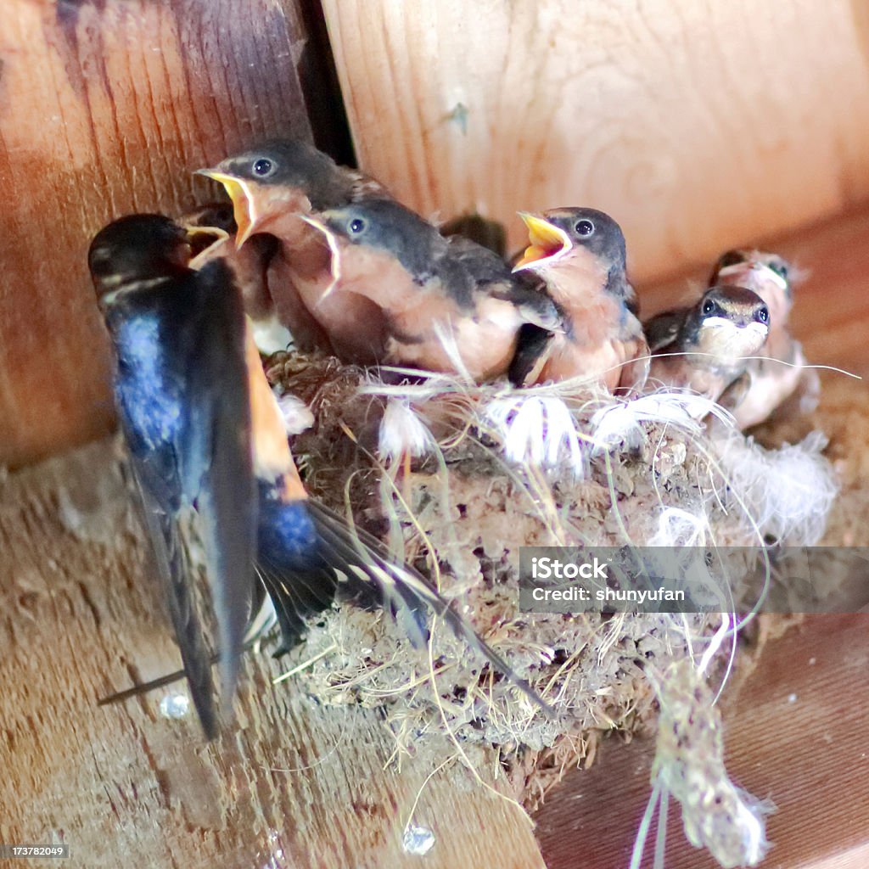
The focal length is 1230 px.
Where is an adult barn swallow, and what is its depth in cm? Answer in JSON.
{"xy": [183, 428], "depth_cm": 27.6}
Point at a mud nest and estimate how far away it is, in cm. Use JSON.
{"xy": [501, 506], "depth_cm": 30.7}
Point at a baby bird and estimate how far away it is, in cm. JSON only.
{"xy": [428, 291], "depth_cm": 33.2}
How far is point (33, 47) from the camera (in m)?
0.320
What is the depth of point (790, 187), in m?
0.412
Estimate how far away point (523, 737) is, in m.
0.323
